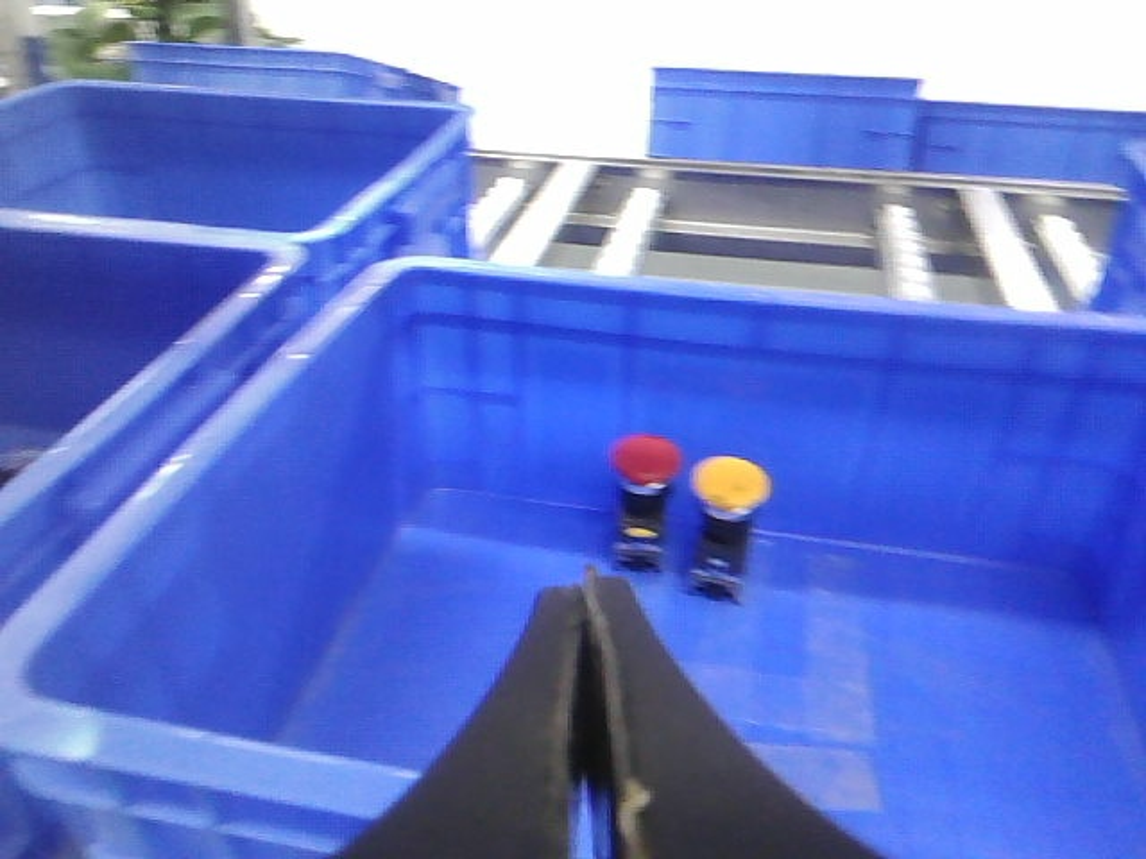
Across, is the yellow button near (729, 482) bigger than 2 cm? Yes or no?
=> Yes
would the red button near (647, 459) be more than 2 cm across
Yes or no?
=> Yes
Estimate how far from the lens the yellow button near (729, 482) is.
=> 44 cm
